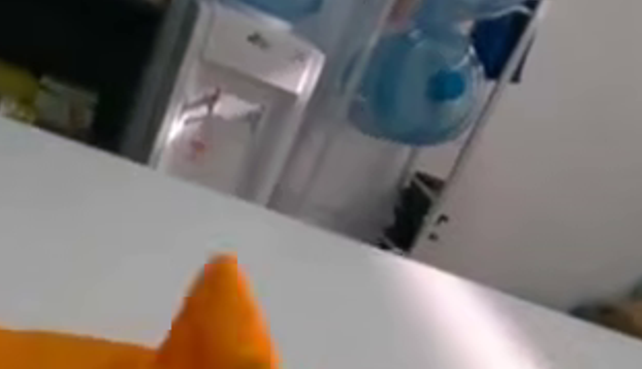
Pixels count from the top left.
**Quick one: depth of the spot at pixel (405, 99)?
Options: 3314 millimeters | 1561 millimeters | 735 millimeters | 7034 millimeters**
1561 millimeters

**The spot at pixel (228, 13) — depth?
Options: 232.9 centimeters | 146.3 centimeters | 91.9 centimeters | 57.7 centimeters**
146.3 centimeters

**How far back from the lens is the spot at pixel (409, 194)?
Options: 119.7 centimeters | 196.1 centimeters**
196.1 centimeters

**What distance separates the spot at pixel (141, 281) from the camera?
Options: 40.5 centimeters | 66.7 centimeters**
40.5 centimeters

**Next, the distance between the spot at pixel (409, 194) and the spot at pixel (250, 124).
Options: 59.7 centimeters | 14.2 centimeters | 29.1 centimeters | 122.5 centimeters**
59.7 centimeters

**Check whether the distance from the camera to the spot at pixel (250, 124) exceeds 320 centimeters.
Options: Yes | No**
No

